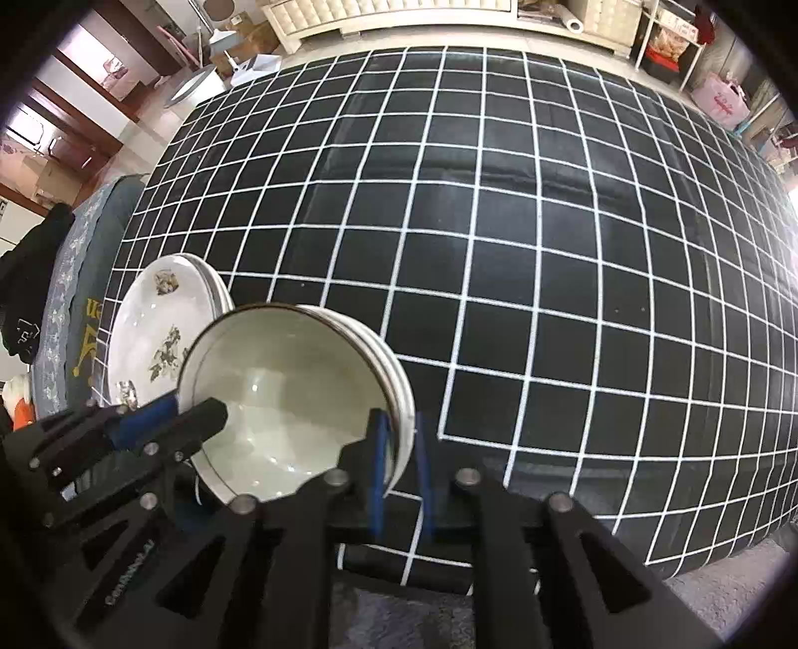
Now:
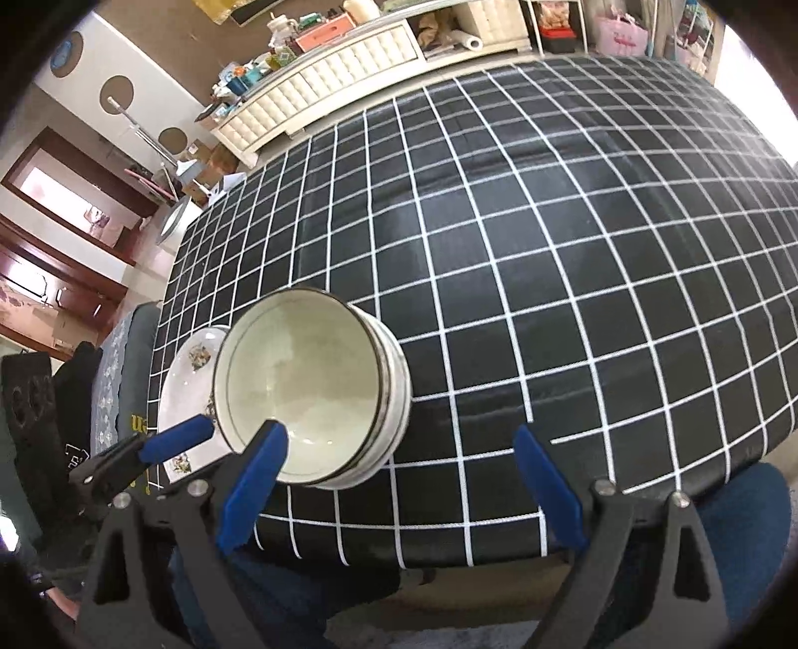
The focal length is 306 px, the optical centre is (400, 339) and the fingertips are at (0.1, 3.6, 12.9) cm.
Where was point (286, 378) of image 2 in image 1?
[271, 378]
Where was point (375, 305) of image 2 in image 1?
[387, 299]
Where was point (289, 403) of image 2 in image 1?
[264, 408]
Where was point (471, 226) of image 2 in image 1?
[527, 252]
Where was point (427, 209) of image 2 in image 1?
[483, 205]
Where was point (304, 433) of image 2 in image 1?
[272, 450]
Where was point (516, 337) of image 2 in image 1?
[525, 405]
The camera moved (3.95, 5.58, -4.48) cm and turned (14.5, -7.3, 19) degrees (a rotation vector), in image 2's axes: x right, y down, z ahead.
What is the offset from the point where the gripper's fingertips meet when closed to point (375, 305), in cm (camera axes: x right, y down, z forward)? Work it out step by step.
Same point in image 1: (387, 299)
Lens distortion: small
With the camera's turn undone = (387, 299) rotated by (-14.5, 7.3, -19) degrees = (426, 375)
Shift in y = 375 - 305 = 70 px
Pixels from centre = 375 - 339 = 36 px
Depth = (focal length * move down - pixels from centre * move ahead) / shift = (306 * 5.58 - 36 * (-4.48)) / 70 = (1707.48 - (-161.28)) / 70 = 1868.76 / 70 = 26.7 cm
Right of the camera = (x - centre x) * depth / focal length = (375 - 400) * 26.7 / 306 = -2.2 cm
Down from the camera = (y - centre y) * depth / focal length = (305 - 339) * 26.7 / 306 = -3.0 cm
From the fingertips = (right, down, depth) - fingertips = (-2.2, -3.0, 26.7) - (0.1, 3.6, 12.9) = (-2.3, -6.6, 13.8) cm
Between the fingers? no
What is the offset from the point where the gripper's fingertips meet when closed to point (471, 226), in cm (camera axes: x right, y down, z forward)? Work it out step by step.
Same point in image 1: (527, 252)
Lens distortion: small
With the camera's turn undone = (527, 252) rotated by (-14.5, 7.3, -19) degrees = (543, 285)
Shift in x = 543 - 471 = 72 px
Pixels from centre = 543 - 400 = 143 px
Depth = (focal length * move right - pixels from centre * move ahead) / shift = (306 * 3.95 - 143 * (-4.48)) / 72 = (1208.7 - (-640.64)) / 72 = 1849.34 / 72 = 25.7 cm
Right of the camera: about 6.3 cm
Down from the camera: about -10.1 cm
From the fingertips = (right, down, depth) - fingertips = (6.3, -10.1, 25.7) - (0.1, 3.6, 12.9) = (6.2, -13.7, 12.8) cm
Between the fingers? no
